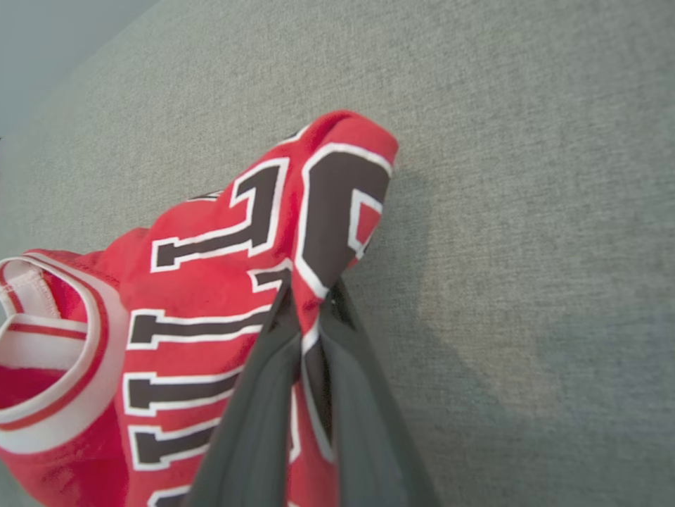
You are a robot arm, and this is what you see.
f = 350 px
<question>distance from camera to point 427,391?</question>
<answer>Estimated at 12.8 centimeters.</answer>
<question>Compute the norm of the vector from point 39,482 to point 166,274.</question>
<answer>My estimate is 8.2 centimeters.</answer>
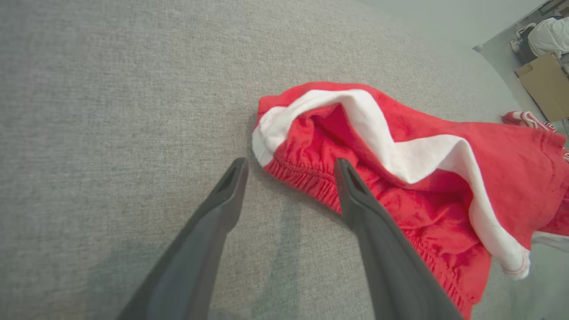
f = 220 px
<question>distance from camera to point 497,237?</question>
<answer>Estimated at 15.1 centimeters.</answer>
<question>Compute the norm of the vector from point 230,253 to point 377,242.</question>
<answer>My estimate is 7.8 centimeters.</answer>
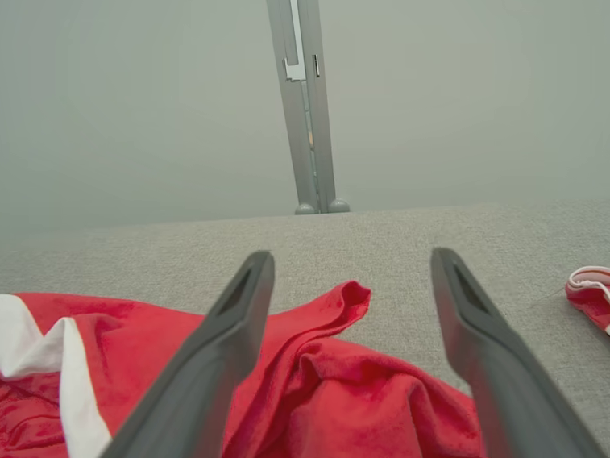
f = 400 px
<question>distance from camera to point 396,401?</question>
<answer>Estimated at 14.5 centimeters.</answer>
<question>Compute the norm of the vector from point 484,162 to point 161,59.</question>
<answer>My estimate is 58.5 centimeters.</answer>
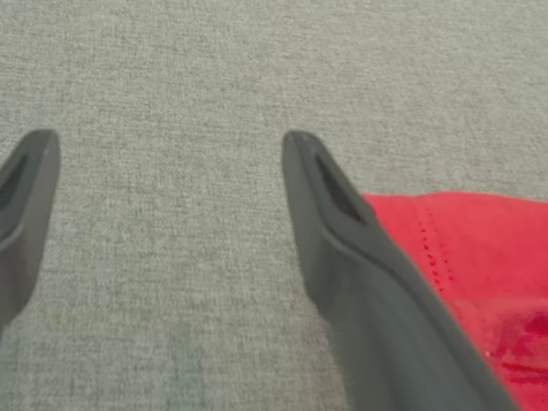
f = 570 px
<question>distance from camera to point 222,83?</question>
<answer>Estimated at 21.2 centimeters.</answer>
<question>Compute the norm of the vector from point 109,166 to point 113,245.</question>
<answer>My estimate is 2.8 centimeters.</answer>
